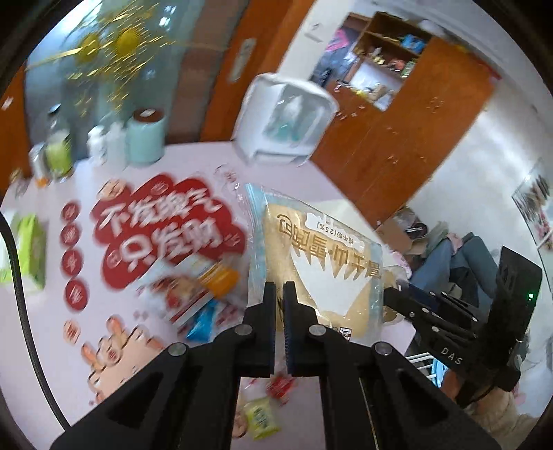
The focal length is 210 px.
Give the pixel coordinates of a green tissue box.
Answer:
[28,253]

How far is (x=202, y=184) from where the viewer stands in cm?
52.2

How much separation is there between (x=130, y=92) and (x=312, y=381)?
80.2 cm

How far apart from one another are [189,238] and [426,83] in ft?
6.82

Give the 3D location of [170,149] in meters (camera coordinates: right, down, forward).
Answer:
(-0.324, -0.263, 0.561)

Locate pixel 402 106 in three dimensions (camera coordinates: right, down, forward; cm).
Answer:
(112.6, -113.6, 138.0)

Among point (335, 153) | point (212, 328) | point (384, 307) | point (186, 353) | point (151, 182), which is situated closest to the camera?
point (186, 353)

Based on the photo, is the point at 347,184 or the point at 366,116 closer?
the point at 366,116

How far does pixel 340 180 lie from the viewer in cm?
212.3

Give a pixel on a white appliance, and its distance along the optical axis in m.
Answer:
(287, 121), 0.595 m

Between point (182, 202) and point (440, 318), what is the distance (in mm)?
509

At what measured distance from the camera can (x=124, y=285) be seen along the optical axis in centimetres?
29.7

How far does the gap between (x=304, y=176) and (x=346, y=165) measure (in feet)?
4.89

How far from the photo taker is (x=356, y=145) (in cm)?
186.3

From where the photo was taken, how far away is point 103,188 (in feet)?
1.25

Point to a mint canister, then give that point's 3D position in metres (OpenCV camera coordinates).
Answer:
(143, 135), at (-0.323, -0.244, 0.408)

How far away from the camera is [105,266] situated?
29.5cm

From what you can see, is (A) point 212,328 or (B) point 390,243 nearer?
(A) point 212,328

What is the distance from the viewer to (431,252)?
148.3 centimetres

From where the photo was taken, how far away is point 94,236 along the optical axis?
0.31m
